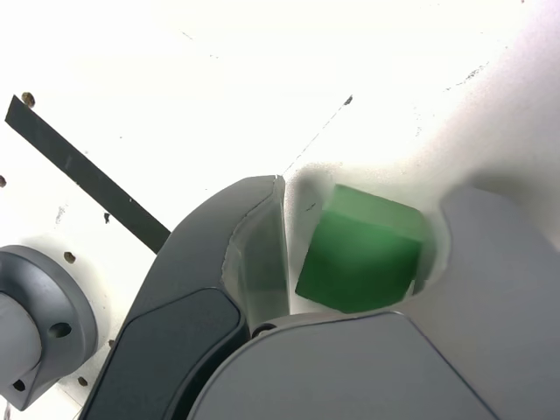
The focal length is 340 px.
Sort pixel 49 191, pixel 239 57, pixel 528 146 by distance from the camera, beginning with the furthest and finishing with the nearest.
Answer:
1. pixel 49 191
2. pixel 239 57
3. pixel 528 146

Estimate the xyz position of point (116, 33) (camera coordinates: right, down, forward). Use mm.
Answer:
(-80, -89, 169)

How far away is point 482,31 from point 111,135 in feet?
0.597

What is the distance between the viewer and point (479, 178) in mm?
144

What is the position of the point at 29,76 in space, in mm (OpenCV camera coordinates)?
(-141, -76, 192)

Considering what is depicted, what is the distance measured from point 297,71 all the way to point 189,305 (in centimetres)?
11.7

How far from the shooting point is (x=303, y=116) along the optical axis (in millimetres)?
157

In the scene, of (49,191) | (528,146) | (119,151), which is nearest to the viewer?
(528,146)

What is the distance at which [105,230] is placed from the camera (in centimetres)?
21.1

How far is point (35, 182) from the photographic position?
0.215 meters

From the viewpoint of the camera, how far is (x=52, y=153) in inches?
8.04

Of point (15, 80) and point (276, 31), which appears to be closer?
point (276, 31)

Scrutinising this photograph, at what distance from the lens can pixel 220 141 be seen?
0.171 metres

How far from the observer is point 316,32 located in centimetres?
14.4

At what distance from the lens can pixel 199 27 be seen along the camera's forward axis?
157 mm

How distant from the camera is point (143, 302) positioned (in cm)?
7.5

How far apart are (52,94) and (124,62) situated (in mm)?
53

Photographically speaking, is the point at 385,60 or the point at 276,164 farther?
the point at 276,164

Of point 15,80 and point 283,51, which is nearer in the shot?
point 283,51

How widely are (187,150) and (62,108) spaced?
0.081m

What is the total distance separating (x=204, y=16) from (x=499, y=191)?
151mm

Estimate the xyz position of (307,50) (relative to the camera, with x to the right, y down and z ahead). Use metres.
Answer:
(0.013, -0.069, 0.147)

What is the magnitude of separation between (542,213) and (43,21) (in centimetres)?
25.8
